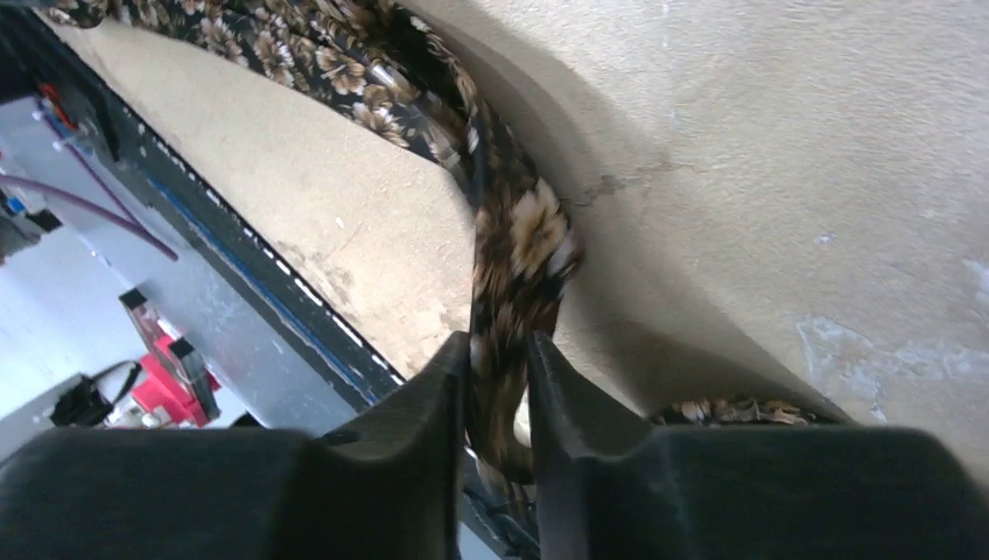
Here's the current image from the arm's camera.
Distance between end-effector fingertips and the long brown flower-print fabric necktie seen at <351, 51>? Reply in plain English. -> 10.9 centimetres in a straight line.
